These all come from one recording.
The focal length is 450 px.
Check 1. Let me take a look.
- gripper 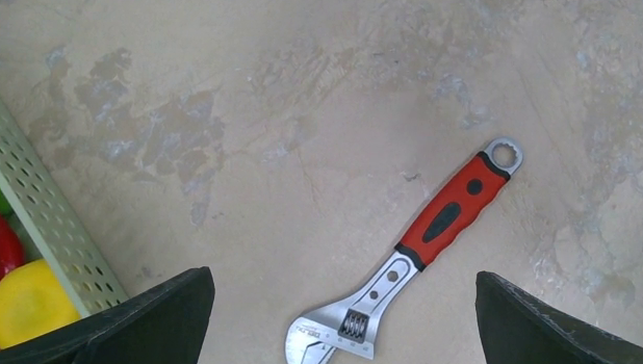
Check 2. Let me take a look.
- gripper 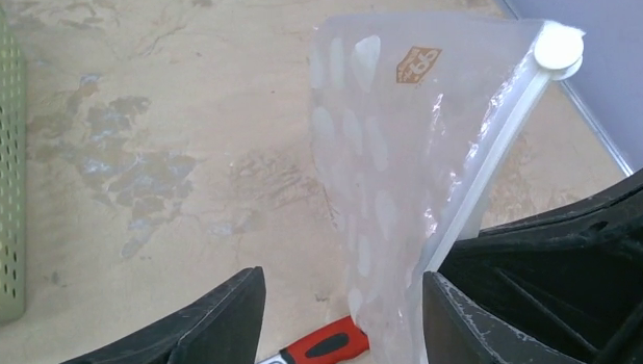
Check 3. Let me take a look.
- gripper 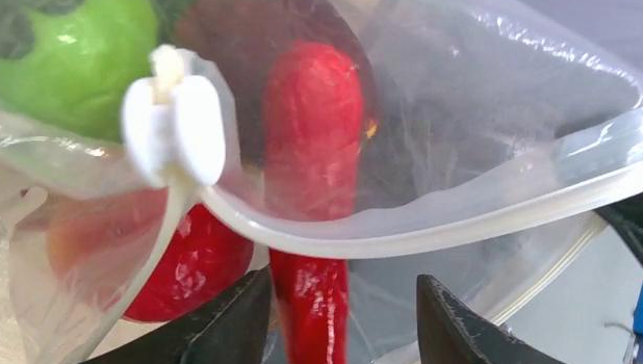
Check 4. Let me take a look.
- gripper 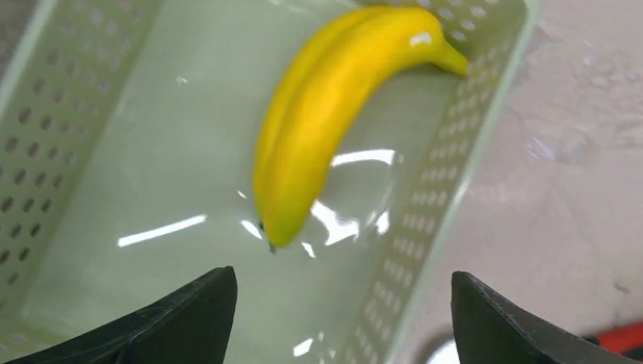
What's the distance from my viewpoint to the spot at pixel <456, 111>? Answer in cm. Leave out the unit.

26.9

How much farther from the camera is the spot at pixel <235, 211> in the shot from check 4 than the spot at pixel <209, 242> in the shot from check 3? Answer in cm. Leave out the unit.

11.3

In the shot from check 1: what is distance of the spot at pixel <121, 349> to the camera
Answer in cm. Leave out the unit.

9.5

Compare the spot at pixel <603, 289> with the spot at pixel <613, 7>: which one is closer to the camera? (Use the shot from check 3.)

spot at pixel <613, 7>

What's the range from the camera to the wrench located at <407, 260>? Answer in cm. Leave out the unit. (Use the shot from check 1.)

34.5

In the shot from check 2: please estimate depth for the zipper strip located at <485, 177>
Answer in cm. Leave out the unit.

15.5

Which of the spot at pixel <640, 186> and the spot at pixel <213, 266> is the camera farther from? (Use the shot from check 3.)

spot at pixel <213, 266>

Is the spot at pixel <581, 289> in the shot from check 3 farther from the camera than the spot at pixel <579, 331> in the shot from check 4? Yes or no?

yes

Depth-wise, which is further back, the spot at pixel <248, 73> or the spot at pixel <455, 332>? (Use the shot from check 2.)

spot at pixel <248, 73>

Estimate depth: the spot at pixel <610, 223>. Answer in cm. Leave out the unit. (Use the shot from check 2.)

13.6

